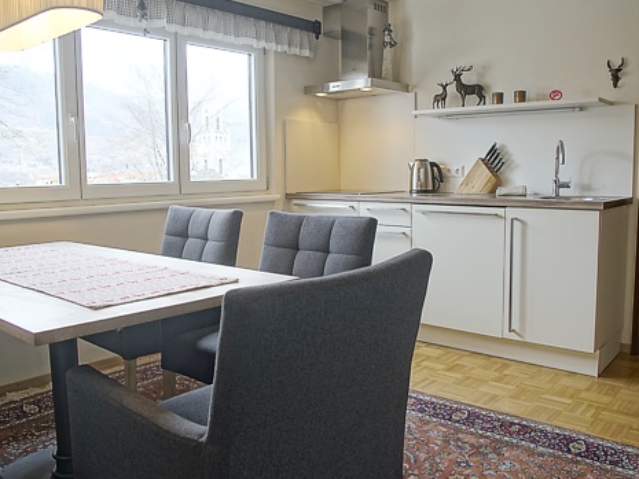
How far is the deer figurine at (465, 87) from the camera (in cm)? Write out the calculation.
Edge pixels: (463, 66), (477, 105)
Physical span ≈ 27.3 cm
Span in pixels = sqrt((477 - 463)^2 + (105 - 66)^2) = 41 px
Focal length ≈ 550 px
Depth = focal length * physical span / span in pixels = 550 * 27.3 / 41 = 366.2 cm
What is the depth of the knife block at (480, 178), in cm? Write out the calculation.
Edge pixels: (482, 159), (457, 193)
Physical span ≈ 28.0 cm
Span in pixels = sqrt((482 - 457)^2 + (193 - 159)^2) = 42 px
Depth = focal length * physical span / span in pixels = 550 * 28.0 / 42 = 366.7 cm
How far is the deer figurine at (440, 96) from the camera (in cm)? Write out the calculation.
Edge pixels: (444, 82), (437, 108)
Physical span ≈ 18.0 cm
Span in pixels = sqrt((444 - 437)^2 + (108 - 82)^2) = 27 px
Depth = focal length * physical span / span in pixels = 550 * 18.0 / 27 = 366.7 cm
